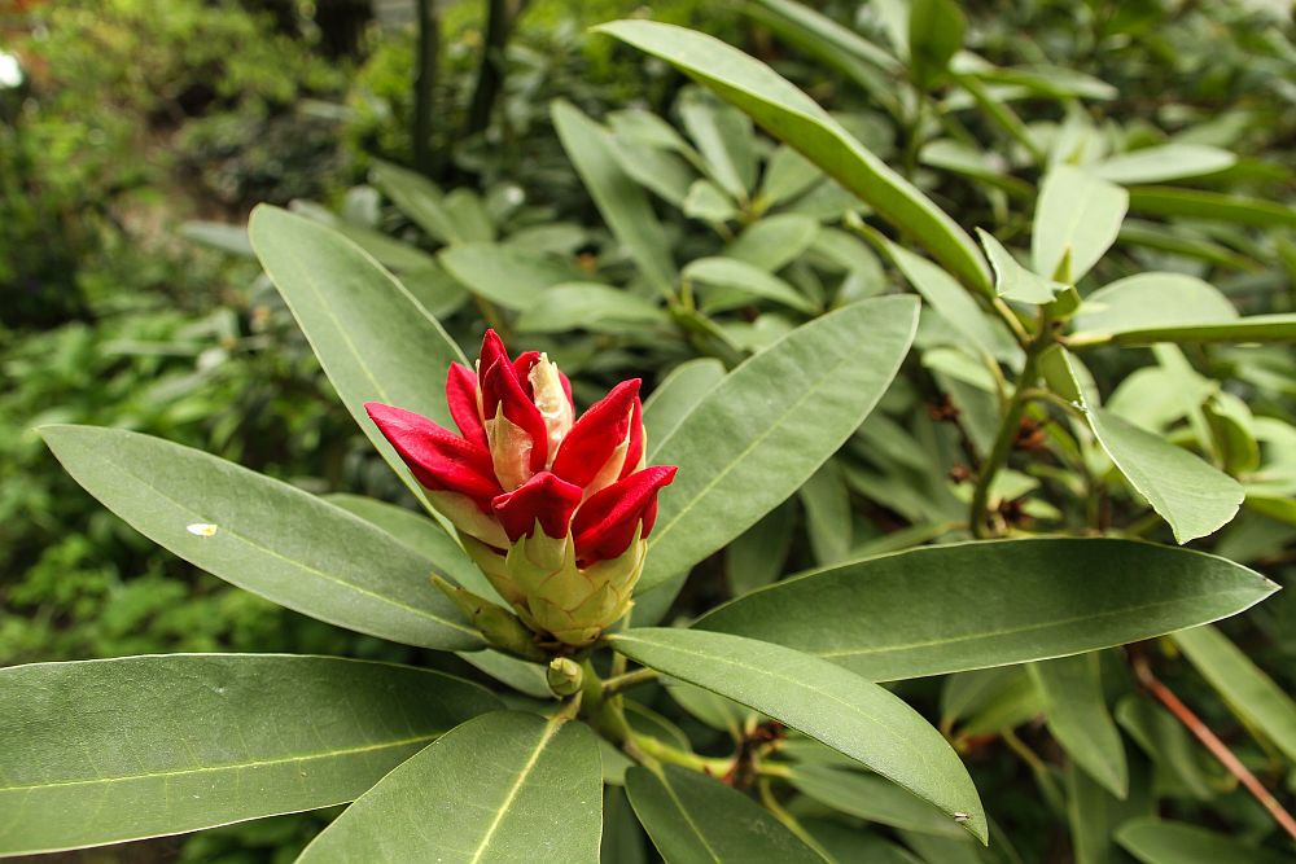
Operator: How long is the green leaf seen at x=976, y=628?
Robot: It comes to about 4.8 inches.
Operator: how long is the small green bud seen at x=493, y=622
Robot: Estimated 1.1 inches.
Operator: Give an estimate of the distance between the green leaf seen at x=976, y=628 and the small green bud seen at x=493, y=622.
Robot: It comes to 4.0 inches.
